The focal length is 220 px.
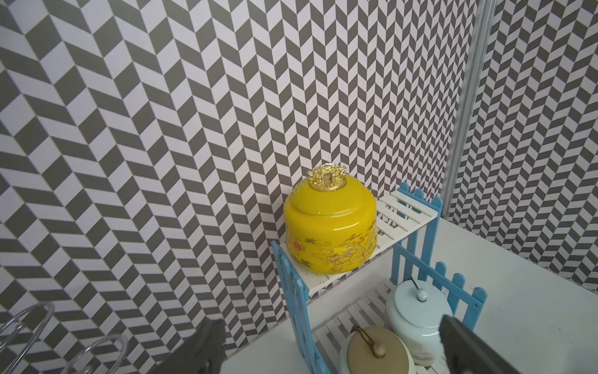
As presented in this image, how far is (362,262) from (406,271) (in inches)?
12.28

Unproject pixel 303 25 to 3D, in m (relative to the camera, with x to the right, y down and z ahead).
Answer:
(0.009, -0.240, 0.369)

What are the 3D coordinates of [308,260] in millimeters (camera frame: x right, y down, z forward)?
(14, 89, 281)

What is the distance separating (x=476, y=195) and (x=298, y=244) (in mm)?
765

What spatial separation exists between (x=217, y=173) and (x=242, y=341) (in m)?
0.381

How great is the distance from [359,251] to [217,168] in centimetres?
25.4

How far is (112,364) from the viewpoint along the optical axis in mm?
396

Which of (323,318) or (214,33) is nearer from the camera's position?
(214,33)

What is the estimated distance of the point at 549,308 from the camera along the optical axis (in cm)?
46.6

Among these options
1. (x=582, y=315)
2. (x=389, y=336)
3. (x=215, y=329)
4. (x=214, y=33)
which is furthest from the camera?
(x=582, y=315)

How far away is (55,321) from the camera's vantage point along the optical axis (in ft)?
1.118

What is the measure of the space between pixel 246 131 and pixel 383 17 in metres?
0.346

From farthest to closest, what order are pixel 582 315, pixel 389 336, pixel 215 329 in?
pixel 582 315
pixel 389 336
pixel 215 329

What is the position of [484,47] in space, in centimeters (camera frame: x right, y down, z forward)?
(52.3, -37.0, 59.8)

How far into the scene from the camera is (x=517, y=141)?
0.588m

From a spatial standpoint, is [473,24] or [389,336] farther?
[473,24]

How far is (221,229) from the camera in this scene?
1.366 ft

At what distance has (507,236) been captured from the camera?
0.674 metres

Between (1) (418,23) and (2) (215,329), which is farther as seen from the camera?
(1) (418,23)

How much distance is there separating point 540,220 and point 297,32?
2.650ft

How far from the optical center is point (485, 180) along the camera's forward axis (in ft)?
2.261

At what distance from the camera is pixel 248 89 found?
362mm

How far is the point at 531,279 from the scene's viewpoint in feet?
1.754
